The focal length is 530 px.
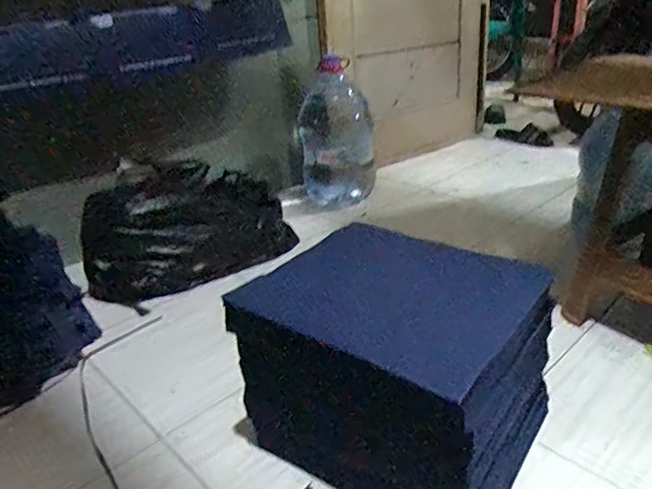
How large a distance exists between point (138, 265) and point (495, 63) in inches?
83.73

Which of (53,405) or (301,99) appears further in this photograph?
(301,99)

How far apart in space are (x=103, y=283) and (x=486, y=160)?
1.35m

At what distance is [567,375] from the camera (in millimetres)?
913

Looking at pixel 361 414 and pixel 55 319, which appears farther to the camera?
pixel 55 319

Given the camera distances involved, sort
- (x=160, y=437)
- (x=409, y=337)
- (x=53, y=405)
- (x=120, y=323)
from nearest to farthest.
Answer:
(x=409, y=337), (x=160, y=437), (x=53, y=405), (x=120, y=323)

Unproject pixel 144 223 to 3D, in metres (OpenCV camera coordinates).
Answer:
(-0.431, -0.052, 1.307)

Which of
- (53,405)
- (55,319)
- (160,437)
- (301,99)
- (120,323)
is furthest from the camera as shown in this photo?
(301,99)

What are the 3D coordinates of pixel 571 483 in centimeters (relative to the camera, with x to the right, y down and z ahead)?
(34.5, 33.5, 72.4)

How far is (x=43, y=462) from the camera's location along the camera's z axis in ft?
2.92

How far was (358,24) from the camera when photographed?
1762mm

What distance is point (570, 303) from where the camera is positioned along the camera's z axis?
108.0 centimetres

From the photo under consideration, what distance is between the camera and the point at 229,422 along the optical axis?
2.951 ft

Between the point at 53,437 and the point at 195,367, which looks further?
the point at 195,367

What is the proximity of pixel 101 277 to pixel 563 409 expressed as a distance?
3.475ft

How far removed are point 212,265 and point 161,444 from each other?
674mm

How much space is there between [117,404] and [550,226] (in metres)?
1.20

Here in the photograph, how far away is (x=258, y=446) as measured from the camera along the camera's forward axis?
2.807 feet

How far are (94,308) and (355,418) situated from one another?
781 millimetres

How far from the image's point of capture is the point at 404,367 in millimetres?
773

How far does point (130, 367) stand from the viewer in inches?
43.28

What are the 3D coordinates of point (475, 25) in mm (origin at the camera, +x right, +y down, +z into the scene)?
(574, -837, 1997)

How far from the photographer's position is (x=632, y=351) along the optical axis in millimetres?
966
